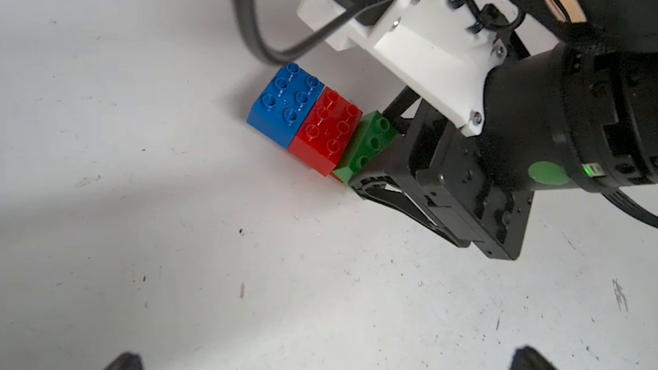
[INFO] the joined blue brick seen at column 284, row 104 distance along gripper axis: 187 millimetres
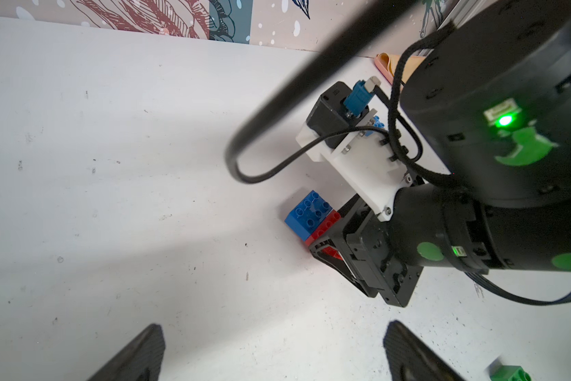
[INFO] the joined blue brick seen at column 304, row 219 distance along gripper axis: 168 millimetres
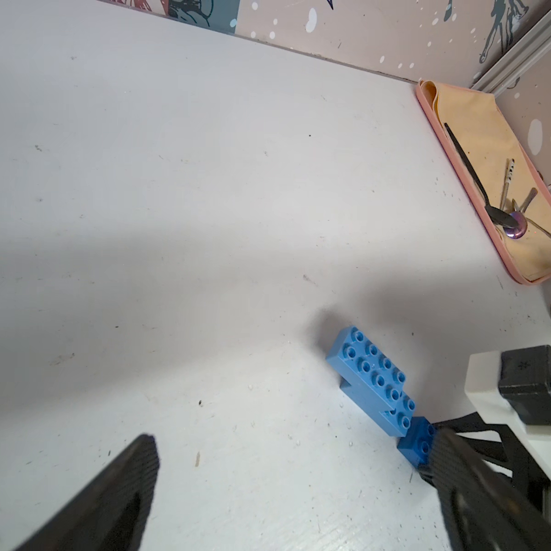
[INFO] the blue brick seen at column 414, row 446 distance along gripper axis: 110 millimetres
